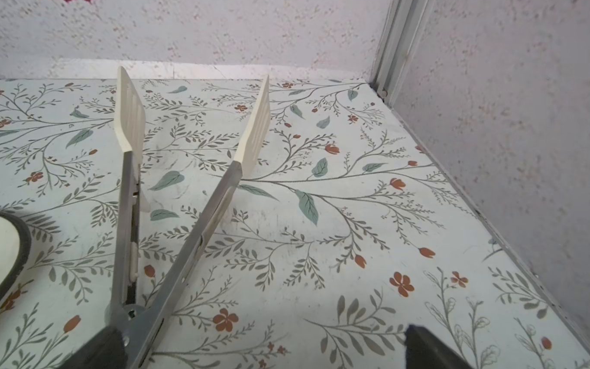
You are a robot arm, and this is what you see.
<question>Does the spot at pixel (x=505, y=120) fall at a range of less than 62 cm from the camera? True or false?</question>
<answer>True.</answer>
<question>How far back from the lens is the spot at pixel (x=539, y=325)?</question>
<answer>21.6 cm.</answer>
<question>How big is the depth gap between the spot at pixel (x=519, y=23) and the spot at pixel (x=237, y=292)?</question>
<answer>11.4 cm.</answer>
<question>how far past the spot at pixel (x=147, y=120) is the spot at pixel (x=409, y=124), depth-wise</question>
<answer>15.3 cm.</answer>
